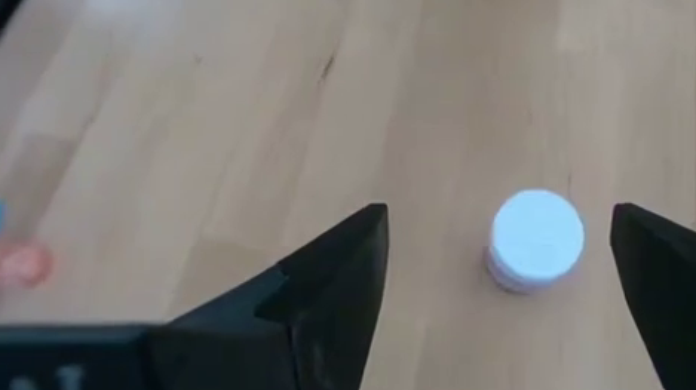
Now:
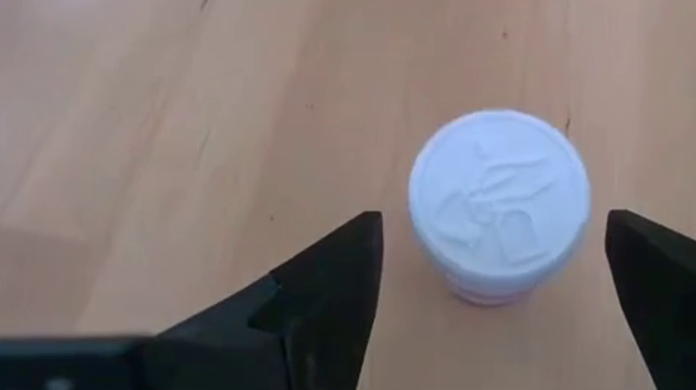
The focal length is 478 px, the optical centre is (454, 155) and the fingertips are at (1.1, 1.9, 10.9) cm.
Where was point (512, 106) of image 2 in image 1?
[532, 166]
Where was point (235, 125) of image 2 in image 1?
[350, 168]
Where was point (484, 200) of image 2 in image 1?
[518, 227]
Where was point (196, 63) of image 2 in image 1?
[319, 124]
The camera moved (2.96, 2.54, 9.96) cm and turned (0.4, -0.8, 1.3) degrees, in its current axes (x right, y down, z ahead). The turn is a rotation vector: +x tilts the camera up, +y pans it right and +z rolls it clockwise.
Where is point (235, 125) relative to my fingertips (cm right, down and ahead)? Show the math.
Match in image 1: (350, 168)
Lens distortion: small
Corrected for the turn = (350, 168) rotated by (-0.4, 0.8, -1.3) degrees = (357, 174)
Shift in x = 357 - 235 = 122 px
Pixels from centre = 357 - 454 = -97 px
Depth = (focal length * move right - pixels from centre * move ahead) / shift = (478 * 2.96 - (-97) * 9.96) / 122 = (1414.88 - (-966.12)) / 122 = 2381 / 122 = 19.5 cm
Right of the camera = (x - centre x) * depth / focal length = (235 - 454) * 19.5 / 478 = -8.9 cm
Down from the camera = (y - centre y) * depth / focal length = (125 - 155) * 19.5 / 478 = -1.2 cm
Offset = (right, down, depth) - fingertips = (-8.9, -1.2, 19.5) - (1.1, 1.9, 10.9) = (-10.0, -3.1, 8.6) cm
Would the fingertips close on that exact spot? no
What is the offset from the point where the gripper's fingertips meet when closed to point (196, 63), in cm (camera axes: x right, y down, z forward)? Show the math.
Match in image 1: (319, 124)
Lens distortion: small
Corrected for the turn = (319, 124) rotated by (-0.4, 0.8, -1.3) degrees = (326, 130)
Shift in x = 326 - 196 = 130 px
Pixels from centre = 326 - 454 = -128 px
Depth = (focal length * move right - pixels from centre * move ahead) / shift = (478 * 2.96 - (-128) * 9.96) / 130 = (1414.88 - (-1274.88)) / 130 = 2689.76 / 130 = 20.7 cm
Right of the camera = (x - centre x) * depth / focal length = (196 - 454) * 20.7 / 478 = -11.2 cm
Down from the camera = (y - centre y) * depth / focal length = (63 - 155) * 20.7 / 478 = -4.0 cm
Offset = (right, down, depth) - fingertips = (-11.2, -4.0, 20.7) - (1.1, 1.9, 10.9) = (-12.3, -5.9, 9.8) cm
Would the fingertips close on that exact spot? no
